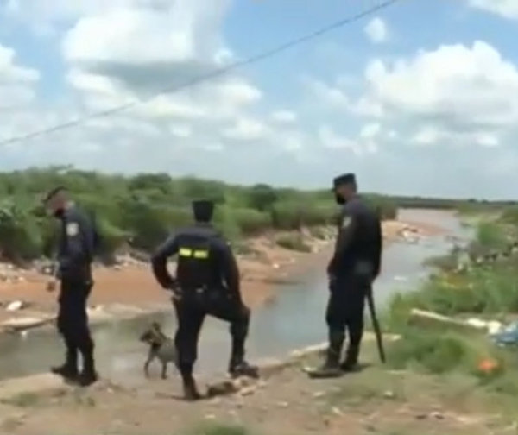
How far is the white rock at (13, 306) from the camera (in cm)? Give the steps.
Opposite edges: (5, 309), (24, 302)
Real size ≈ 38.8 cm
Size in the image = √((24 − 5)² + (309 − 302)²) = 20 px
Focal length ≈ 1260 px
Depth = focal length × real size / size in the image = 1260 × 38.8 / 20 = 2444.4 cm
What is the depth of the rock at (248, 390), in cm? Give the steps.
Opposite edges: (238, 392), (256, 389)
Real size ≈ 15.0 cm
Size in the image = √((256 − 238)² + (392 − 389)²) = 18 px
Depth = focal length × real size / size in the image = 1260 × 15.0 / 18 = 1050.0 cm
